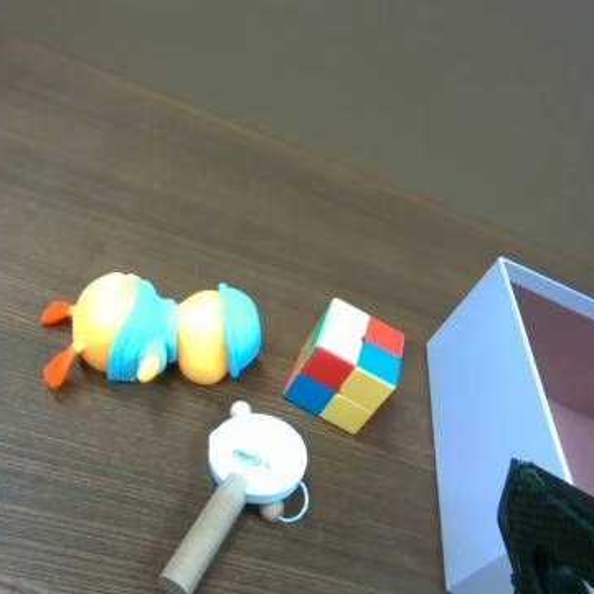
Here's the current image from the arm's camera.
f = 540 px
Could a small leftward step, from the camera's view, help line the gripper up with the colour cube at (347, 368)?
=> No
Ignoring the half of the frame that the blue-and-orange toy at (137, 332) is missing from, which half remains to look at, right or left?
=> Left
A mislabeled point sits on the colour cube at (347, 368) although it was supposed to mark the blue-and-orange toy at (137, 332). Is the mistake an offset to the right or left?
=> Right
